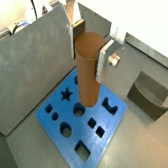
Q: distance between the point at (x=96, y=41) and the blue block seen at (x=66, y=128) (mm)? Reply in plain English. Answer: Measured point to point, the point at (x=96, y=41) and the blue block seen at (x=66, y=128) are 298 millimeters apart.
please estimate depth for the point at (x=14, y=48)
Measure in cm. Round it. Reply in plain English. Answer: Looking through the camera, the point at (x=14, y=48) is about 35 centimeters away.
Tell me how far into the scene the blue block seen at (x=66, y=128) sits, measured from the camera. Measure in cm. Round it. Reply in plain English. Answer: The blue block seen at (x=66, y=128) lies at roughly 37 centimeters from the camera.
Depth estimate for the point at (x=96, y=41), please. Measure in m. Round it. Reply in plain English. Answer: Along the camera's viewing axis, the point at (x=96, y=41) is 0.13 meters out.
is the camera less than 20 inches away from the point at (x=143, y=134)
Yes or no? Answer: yes
